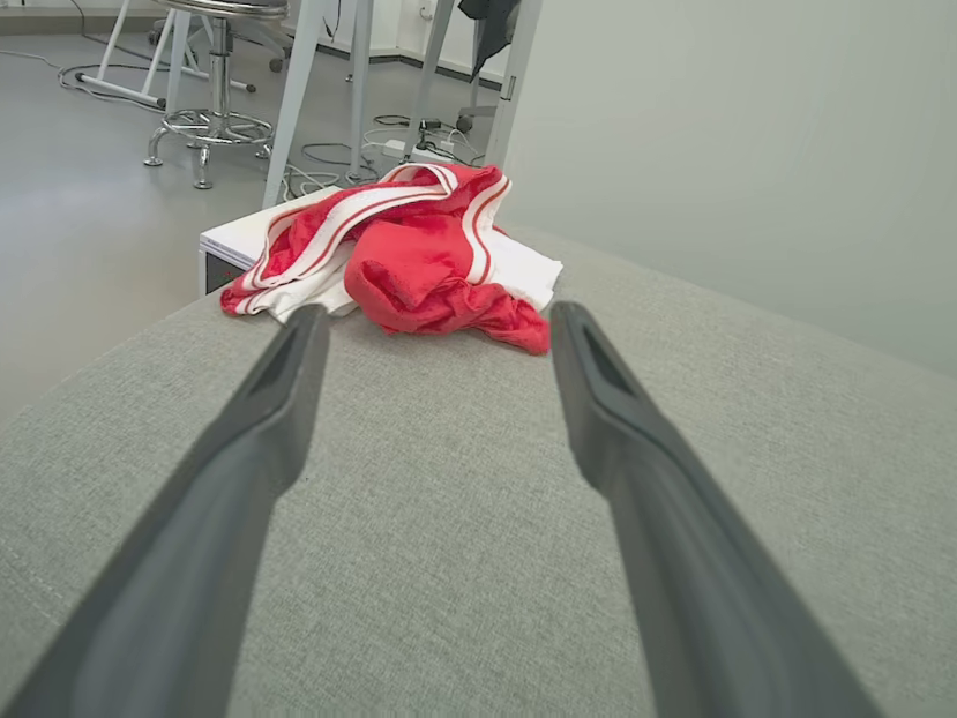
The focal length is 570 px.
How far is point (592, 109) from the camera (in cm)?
75.7
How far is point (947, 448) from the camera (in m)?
0.35
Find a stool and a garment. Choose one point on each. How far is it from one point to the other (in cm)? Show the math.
Stool: at (218, 0), depth ≈ 122.1 cm
Garment: at (394, 248), depth ≈ 34.7 cm
Offset across the image ≈ 72.4 cm
Depth offset = 122.1 - 34.7 = 87.4 cm
Total distance = √(offset across the image² + depth offset²) = √(72.4² + 87.4²) = 113.5 cm
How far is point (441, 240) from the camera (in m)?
0.38
